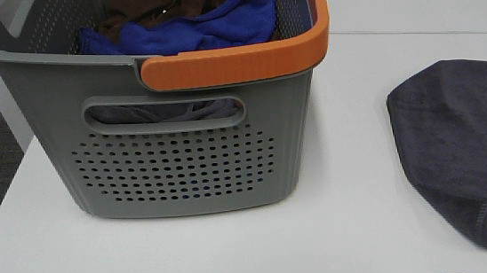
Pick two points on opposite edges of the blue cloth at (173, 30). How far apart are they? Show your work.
Actual span: about 23.5 cm
Endpoints: (80, 43), (275, 17)
Apparent span = sqrt((275 - 80)^2 + (43 - 17)^2) = 197 px
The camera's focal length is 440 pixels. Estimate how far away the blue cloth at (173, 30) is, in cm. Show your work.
Depth = focal length * actual span / apparent span = 440 * 23.5 / 197 = 52.5 cm
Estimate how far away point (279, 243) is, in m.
0.431
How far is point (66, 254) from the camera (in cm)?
41.6
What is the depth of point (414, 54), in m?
0.667
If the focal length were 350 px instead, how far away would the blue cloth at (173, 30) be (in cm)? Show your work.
Depth = focal length * actual span / apparent span = 350 * 23.5 / 197 = 41.8 cm
